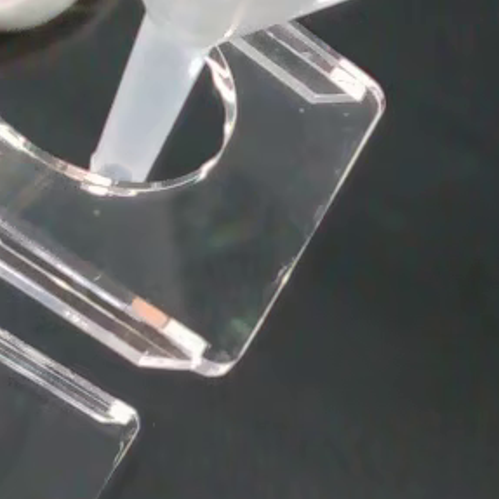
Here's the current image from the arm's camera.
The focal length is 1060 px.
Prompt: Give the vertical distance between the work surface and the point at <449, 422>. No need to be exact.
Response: 0 centimeters.

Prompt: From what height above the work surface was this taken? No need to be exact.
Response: 31 centimeters.

